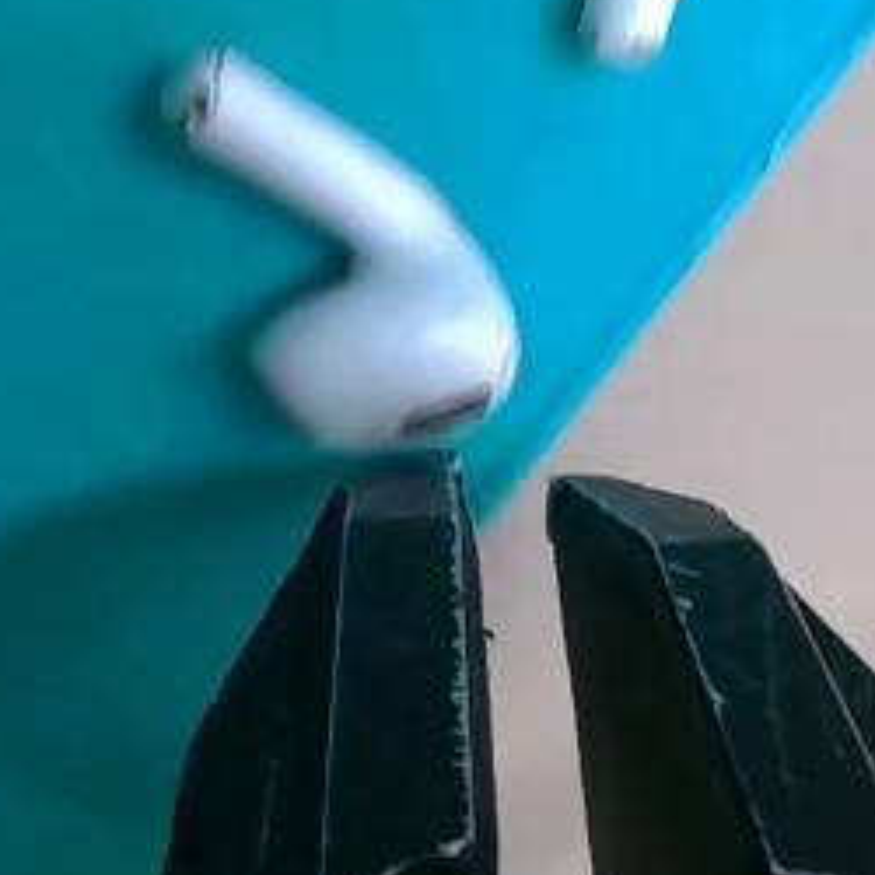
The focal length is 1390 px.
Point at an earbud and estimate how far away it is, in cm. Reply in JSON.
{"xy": [400, 355], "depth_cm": 9.0}
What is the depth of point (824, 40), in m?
0.109
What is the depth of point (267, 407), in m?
0.097
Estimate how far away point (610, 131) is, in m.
0.104
